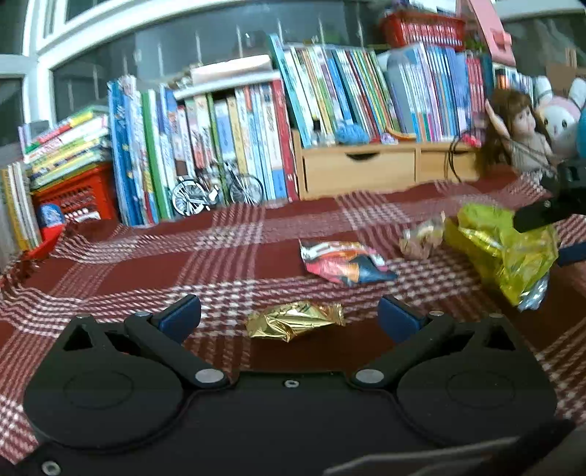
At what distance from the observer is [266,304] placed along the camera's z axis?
0.224 metres

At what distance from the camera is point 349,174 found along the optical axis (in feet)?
1.672

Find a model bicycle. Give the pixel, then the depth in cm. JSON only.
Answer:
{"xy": [216, 192], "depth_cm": 50.2}

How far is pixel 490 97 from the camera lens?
1.430 feet

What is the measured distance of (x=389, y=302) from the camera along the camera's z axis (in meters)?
0.117

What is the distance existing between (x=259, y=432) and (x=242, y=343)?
0.152 meters

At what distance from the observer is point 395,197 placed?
44.8cm

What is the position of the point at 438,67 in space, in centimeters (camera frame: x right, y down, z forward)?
(33.1, -36.7, 47.0)

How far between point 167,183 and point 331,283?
398mm

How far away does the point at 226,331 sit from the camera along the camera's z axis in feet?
0.643

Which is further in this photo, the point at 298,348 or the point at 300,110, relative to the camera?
the point at 300,110

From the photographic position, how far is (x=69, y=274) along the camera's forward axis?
0.288 m

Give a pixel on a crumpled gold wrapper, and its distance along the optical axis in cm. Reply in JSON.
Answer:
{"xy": [295, 322], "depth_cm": 18.1}

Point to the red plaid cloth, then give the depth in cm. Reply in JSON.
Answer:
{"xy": [146, 263], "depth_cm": 30.9}

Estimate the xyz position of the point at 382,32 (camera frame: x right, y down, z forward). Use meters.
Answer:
(0.236, -0.513, 0.543)

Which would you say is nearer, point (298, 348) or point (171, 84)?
point (298, 348)

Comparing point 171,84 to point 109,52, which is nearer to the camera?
point 171,84

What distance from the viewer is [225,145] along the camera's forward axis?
1.686ft

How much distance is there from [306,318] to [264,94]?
42.7cm

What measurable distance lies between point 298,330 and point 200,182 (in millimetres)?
400

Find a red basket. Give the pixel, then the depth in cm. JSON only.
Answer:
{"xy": [76, 194], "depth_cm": 42.1}

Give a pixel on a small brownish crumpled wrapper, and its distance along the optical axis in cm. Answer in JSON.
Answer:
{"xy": [421, 238], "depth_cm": 27.0}
